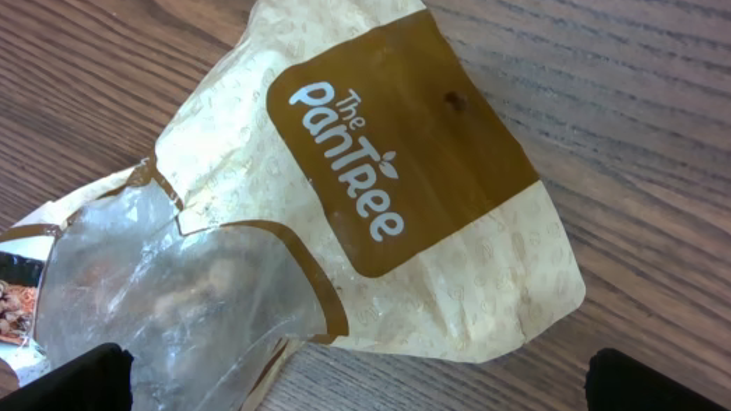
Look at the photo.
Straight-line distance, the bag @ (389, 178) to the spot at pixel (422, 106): three centimetres.
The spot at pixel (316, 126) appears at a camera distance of thirteen centimetres.
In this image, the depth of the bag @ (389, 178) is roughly thirteen centimetres.
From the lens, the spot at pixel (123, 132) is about nineteen centimetres away.
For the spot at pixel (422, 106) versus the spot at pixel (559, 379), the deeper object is the spot at pixel (559, 379).
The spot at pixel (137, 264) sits sixteen centimetres from the camera.
